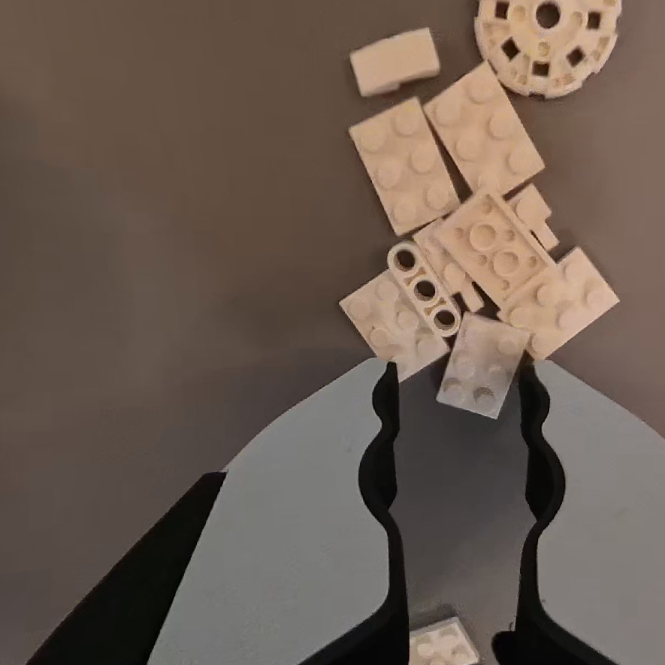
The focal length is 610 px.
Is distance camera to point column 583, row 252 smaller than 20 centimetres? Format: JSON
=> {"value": true}
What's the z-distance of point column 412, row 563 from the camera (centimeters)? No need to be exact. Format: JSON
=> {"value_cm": 17}
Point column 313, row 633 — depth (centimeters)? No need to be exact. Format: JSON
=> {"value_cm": 7}
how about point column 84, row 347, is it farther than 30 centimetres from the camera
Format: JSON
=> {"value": false}
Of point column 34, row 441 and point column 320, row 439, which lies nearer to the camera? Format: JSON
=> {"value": "point column 320, row 439"}
